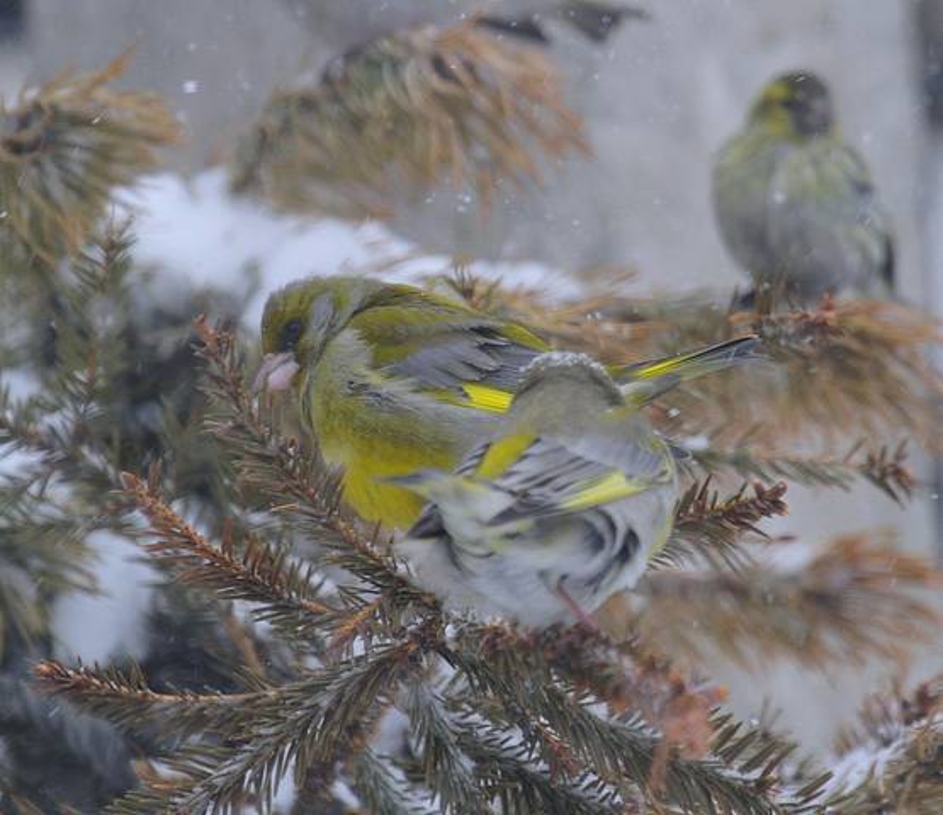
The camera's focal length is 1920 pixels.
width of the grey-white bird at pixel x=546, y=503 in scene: 76 millimetres
